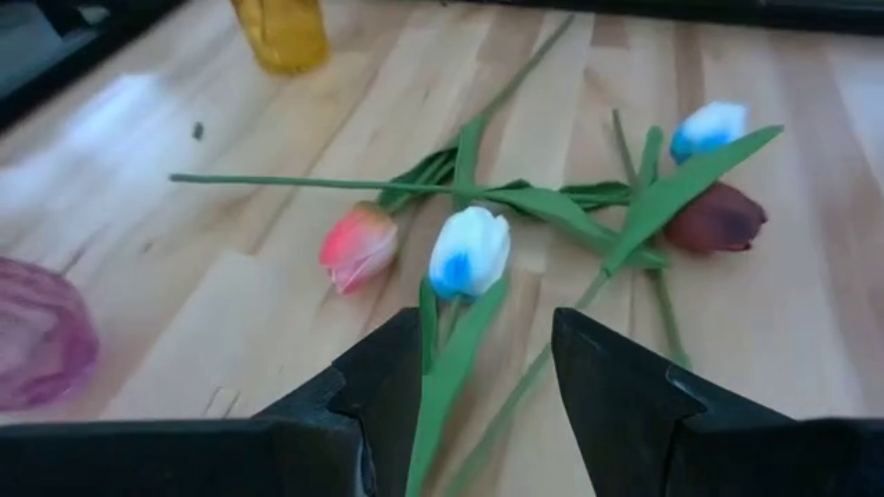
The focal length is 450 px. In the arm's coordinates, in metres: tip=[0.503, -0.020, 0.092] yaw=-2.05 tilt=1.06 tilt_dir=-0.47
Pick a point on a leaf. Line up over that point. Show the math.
Leaf: at (446, 378)
Spot straight below the gripper: (477, 452)
Error right in the picture ≈ -0.012 m
Error up in the picture ≈ 0.023 m
Picture right, in the arm's axes = (cos(yaw), sin(yaw)) = (cos(-2.05), sin(-2.05)) = (-0.461, -0.887)
Picture up, in the arm's axes = (-sin(yaw), cos(yaw)) = (0.887, -0.461)
Move = error right * picture right + error up * picture up = -0.012 * (-0.461, -0.887) + 0.023 * (0.887, -0.461) = (0.026, 0.000) m
New position = tip + move = (0.503, -0.020) + (0.026, 0.000) = (0.529, -0.020) m
Length of the move = sqrt(0.026^2 + 0.000^2) = 0.026 m
Lined up before moving (within 0.02 m)? 0.026 >= 0.02, so no
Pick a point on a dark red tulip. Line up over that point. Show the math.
Dark red tulip: at (716, 225)
Spot straight below the gripper: (477, 452)
Error right in the picture ≈ 0.117 m
Error up in the picture ≈ 0.091 m
Picture right, in the arm's axes = (cos(yaw), sin(yaw)) = (cos(-2.05), sin(-2.05)) = (-0.461, -0.887)
Picture up, in the arm's axes = (-sin(yaw), cos(yaw)) = (0.887, -0.461)
Move = error right * picture right + error up * picture up = 0.117 * (-0.461, -0.887) + 0.091 * (0.887, -0.461) = (0.027, -0.146) m
New position = tip + move = (0.503, -0.020) + (0.027, -0.146) = (0.530, -0.166) m
Length of the move = sqrt(0.027^2 + (-0.146)^2) = 0.148 m
Lined up before moving (within 0.02 m)? 0.148 >= 0.02, so no
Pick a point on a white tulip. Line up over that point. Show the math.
White tulip: at (471, 250)
Spot straight below the gripper: (477, 452)
Error right in the picture ≈ 0.000 m
Error up in the picture ≈ 0.078 m
Picture right, in the arm's axes = (cos(yaw), sin(yaw)) = (cos(-2.05), sin(-2.05)) = (-0.461, -0.887)
Picture up, in the arm's axes = (-sin(yaw), cos(yaw)) = (0.887, -0.461)
Move = error right * picture right + error up * picture up = 0.000 * (-0.461, -0.887) + 0.078 * (0.887, -0.461) = (0.069, -0.036) m
New position = tip + move = (0.503, -0.020) + (0.069, -0.036) = (0.572, -0.056) m
Length of the move = sqrt(0.069^2 + (-0.036)^2) = 0.078 m
Lined up before moving (within 0.02 m)? 0.078 >= 0.02, so no
